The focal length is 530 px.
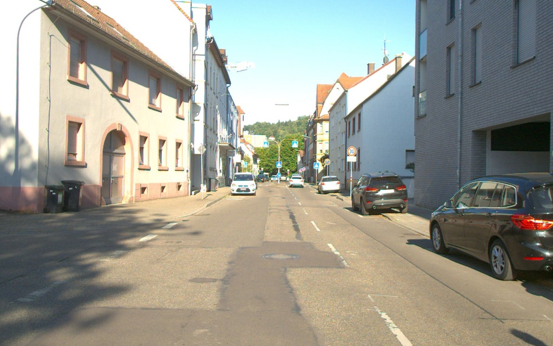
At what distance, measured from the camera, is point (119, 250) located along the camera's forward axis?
10589 millimetres

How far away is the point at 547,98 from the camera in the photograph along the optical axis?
14.0 metres

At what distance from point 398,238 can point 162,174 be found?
17.8 meters

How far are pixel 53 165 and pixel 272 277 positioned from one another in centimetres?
1317

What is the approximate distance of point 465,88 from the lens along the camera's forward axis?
19703 millimetres

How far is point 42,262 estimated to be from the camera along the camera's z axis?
9211mm

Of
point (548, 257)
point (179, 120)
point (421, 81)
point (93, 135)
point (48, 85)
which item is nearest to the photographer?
point (548, 257)

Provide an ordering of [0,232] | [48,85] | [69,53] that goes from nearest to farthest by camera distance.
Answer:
[0,232] → [48,85] → [69,53]

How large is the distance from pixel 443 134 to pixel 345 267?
14.8 m

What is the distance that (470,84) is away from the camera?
19378 mm

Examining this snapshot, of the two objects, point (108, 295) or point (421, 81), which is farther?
point (421, 81)

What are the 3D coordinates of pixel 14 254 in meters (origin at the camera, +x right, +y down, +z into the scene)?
(-4.91, 1.47, 9.84)

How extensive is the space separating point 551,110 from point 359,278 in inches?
341

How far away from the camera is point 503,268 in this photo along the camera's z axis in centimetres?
855

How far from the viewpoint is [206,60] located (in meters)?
37.2

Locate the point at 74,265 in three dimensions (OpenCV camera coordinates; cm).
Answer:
(-340, 148, 888)

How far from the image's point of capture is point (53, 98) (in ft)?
60.3

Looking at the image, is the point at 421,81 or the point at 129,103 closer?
the point at 129,103

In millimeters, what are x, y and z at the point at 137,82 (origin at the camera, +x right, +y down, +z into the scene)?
(-6673, -4129, 25365)

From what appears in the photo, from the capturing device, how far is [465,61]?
19.9m

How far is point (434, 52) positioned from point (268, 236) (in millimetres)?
14257

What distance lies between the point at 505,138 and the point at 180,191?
18714mm

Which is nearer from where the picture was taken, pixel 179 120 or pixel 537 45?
pixel 537 45
